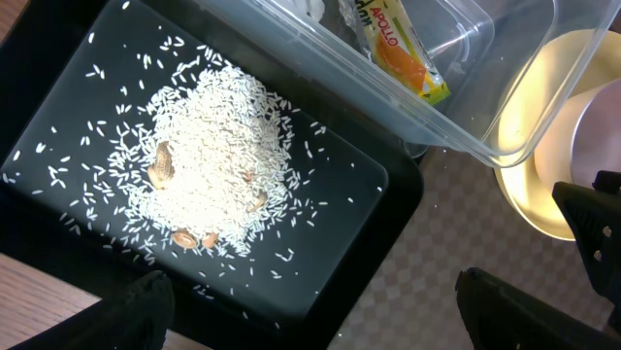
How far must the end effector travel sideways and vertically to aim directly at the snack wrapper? Right: 6.7 centimeters / up: 4.8 centimeters
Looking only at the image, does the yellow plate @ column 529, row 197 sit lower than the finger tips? No
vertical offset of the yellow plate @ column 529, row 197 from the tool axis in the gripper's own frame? Down: 7.3 centimeters
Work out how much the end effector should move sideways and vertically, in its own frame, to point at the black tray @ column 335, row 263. Right: 1.9 centimeters / down: 11.3 centimeters
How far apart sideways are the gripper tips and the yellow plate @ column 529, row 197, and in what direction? Right: 20.1 centimeters
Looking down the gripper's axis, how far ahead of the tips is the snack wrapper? Roughly 18.6 centimeters
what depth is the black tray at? Roughly 26.8 centimeters
